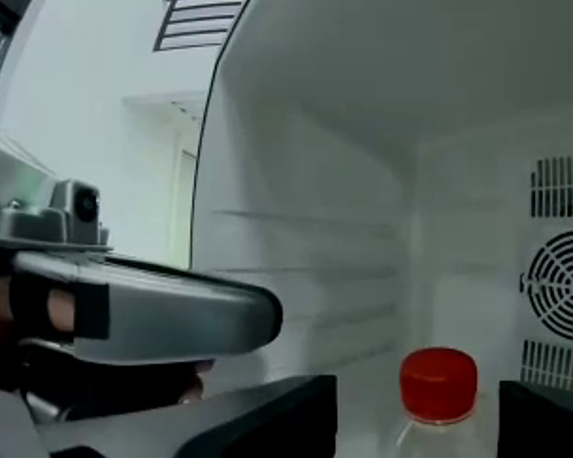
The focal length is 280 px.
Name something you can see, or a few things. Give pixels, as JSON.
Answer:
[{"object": "red cap", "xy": [440, 385]}]

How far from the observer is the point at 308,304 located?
0.230m

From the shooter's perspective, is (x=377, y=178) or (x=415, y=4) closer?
(x=415, y=4)

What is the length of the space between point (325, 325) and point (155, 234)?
375.5cm

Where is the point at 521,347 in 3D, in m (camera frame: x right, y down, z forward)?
(0.166, 0.091, 0.152)

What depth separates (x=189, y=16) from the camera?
291.2 centimetres

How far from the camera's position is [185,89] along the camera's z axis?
105.21 inches

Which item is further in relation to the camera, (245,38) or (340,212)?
(340,212)

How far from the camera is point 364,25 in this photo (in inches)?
5.17

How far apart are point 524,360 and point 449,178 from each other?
0.172m

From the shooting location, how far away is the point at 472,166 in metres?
0.204

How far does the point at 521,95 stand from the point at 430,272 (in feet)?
0.572

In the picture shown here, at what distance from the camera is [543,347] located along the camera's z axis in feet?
0.441

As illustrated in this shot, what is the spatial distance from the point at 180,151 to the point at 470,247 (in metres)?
4.220

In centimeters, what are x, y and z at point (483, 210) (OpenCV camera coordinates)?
(15.5, -1.8, 19.3)

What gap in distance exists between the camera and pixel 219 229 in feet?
0.685

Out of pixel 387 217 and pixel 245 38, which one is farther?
pixel 387 217

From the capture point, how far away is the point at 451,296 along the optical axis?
0.219 metres
